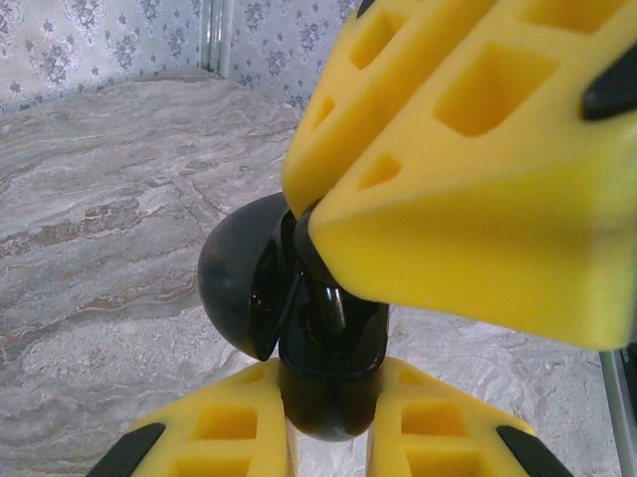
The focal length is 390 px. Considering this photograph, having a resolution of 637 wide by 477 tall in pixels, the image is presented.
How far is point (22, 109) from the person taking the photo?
480 mm

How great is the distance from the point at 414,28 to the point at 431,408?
0.06 metres

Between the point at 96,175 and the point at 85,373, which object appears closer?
the point at 85,373

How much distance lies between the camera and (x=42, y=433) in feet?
0.74

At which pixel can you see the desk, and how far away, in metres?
(100, 199), 0.386 metres

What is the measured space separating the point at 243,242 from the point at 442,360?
0.31 metres

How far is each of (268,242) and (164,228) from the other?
13.23 inches

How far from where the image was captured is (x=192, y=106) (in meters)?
0.58

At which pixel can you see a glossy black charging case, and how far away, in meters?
(239, 273), 0.069 meters

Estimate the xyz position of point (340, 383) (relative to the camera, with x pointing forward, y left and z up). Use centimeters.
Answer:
(6.5, -0.4, -2.4)

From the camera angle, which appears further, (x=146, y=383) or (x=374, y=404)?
(x=146, y=383)

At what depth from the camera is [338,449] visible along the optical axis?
0.844 feet

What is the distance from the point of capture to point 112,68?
581 mm

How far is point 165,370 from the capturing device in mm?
271

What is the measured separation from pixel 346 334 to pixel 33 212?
1.282 feet

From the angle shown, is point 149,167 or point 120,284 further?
point 149,167

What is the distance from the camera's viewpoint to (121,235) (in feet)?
1.17

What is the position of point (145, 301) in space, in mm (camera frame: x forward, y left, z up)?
(309, 136, -50)

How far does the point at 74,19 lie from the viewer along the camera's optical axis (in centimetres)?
50.0
